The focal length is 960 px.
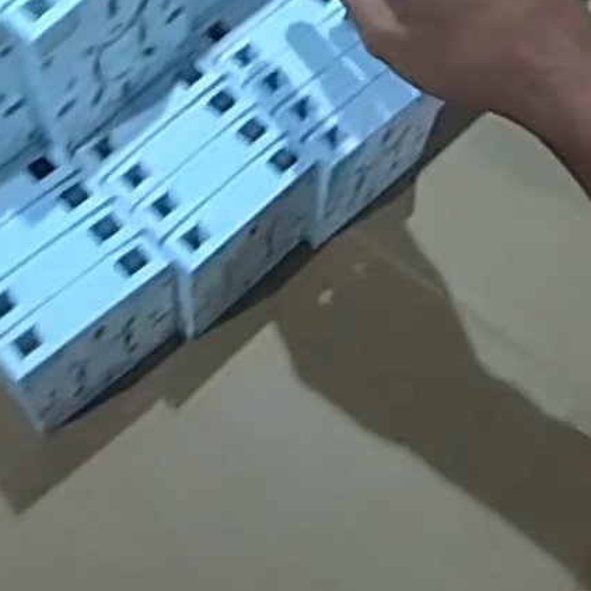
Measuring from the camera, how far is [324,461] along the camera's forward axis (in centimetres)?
48.9

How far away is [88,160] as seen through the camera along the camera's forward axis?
1.466 ft

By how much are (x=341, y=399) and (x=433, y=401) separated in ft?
0.151

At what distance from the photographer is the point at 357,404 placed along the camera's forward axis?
19.36 inches

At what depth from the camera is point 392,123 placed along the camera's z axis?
476 millimetres

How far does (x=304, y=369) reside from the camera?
0.500 meters

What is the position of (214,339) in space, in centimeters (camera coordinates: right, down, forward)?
(-4.3, 2.3, 50.8)

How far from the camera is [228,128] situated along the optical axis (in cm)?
45.8

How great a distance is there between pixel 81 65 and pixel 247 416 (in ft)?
0.646

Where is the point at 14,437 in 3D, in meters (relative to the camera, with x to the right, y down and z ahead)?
(-0.139, 0.070, 0.468)

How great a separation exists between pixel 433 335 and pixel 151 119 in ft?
0.587

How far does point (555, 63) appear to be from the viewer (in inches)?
13.89

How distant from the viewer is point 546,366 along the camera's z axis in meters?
0.532

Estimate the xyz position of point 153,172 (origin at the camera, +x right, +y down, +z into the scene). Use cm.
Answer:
(-6.7, -5.8, 44.6)

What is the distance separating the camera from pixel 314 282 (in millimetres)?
518

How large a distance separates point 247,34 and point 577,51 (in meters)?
0.184

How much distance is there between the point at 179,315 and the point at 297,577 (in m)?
0.142

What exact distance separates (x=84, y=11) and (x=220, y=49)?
10.4 cm
